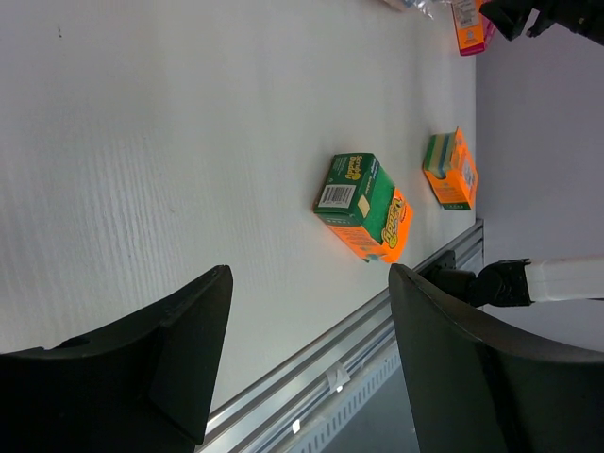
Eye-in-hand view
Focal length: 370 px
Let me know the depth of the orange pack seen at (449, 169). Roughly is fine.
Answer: Around 54 cm
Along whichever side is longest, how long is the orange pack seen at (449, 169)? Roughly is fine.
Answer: Around 13 cm
